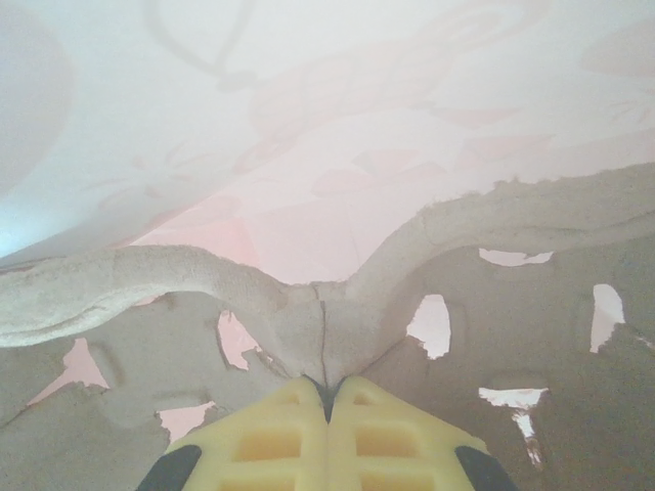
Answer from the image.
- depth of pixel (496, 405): 10.9 centimetres
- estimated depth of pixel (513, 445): 10.9 centimetres
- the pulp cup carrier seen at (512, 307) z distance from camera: 10.4 centimetres
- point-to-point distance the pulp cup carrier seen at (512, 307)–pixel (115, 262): 9.5 centimetres
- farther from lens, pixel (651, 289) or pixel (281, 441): pixel (651, 289)
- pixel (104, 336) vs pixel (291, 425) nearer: pixel (291, 425)
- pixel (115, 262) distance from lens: 8.5 centimetres
